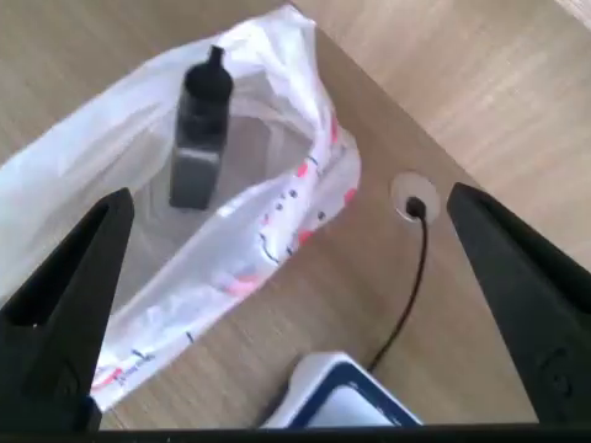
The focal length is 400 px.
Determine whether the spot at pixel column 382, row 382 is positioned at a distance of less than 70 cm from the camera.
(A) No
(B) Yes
(B) Yes
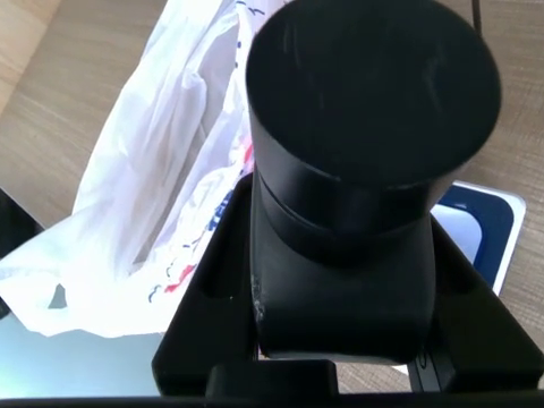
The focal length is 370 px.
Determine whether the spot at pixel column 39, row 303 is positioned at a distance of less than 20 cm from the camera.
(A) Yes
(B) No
(B) No
